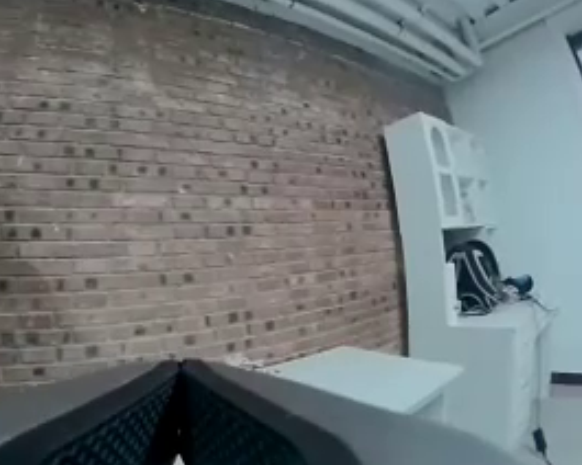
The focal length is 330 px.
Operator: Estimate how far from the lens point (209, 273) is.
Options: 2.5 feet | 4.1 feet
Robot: 4.1 feet
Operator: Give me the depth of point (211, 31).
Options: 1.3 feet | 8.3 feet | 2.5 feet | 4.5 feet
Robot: 4.5 feet
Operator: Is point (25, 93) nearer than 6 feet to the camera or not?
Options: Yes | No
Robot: Yes
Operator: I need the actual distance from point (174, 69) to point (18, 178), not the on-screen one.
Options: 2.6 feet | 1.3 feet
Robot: 2.6 feet
